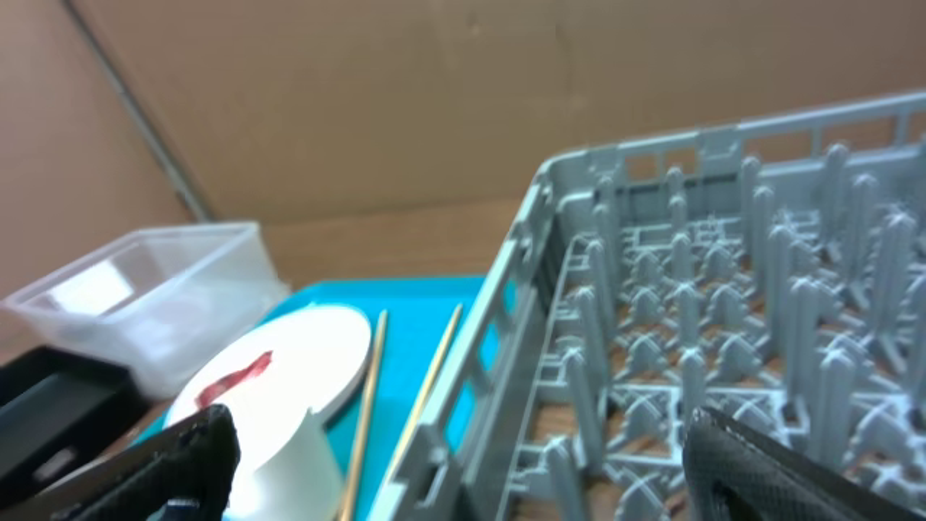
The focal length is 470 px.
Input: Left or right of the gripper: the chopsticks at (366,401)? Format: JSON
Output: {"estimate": "left"}
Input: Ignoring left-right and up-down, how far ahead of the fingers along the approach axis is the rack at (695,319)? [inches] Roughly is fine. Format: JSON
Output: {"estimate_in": 6}
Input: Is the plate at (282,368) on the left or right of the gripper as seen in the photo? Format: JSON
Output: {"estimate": "left"}
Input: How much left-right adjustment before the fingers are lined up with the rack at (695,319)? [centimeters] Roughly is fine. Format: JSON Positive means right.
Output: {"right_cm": 12}
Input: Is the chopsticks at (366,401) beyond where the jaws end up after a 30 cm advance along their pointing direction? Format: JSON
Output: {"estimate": false}
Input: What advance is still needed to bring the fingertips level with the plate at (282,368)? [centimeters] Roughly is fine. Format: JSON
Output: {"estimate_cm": 28}
